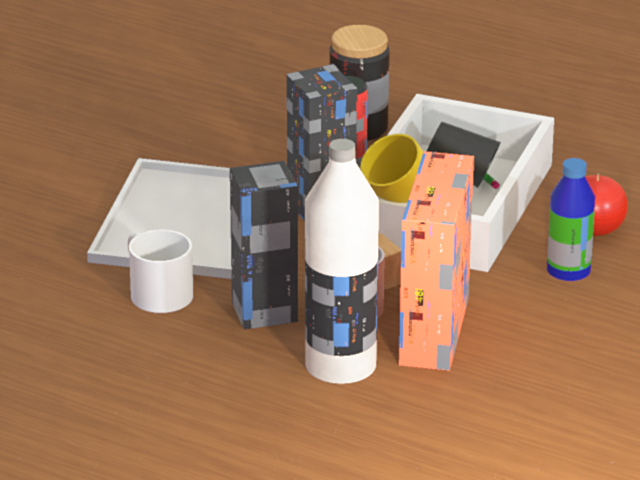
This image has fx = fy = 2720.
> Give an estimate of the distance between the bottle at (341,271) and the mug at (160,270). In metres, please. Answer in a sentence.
I get 0.29m.
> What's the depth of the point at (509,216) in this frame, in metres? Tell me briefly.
Depth: 3.62m.
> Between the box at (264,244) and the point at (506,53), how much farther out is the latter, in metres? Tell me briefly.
0.70m behind.
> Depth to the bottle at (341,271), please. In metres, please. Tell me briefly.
Approximately 3.26m.
